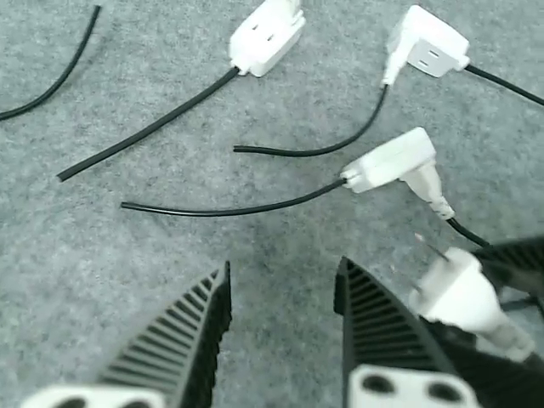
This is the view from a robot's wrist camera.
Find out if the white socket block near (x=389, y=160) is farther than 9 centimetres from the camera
yes
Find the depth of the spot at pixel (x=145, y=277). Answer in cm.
about 18.8 centimetres
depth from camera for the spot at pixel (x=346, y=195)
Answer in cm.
about 21.5 centimetres
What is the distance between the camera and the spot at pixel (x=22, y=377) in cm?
about 17.1 centimetres
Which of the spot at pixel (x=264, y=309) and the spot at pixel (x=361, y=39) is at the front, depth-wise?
the spot at pixel (x=264, y=309)
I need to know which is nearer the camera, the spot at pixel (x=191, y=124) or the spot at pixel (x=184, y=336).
the spot at pixel (x=184, y=336)
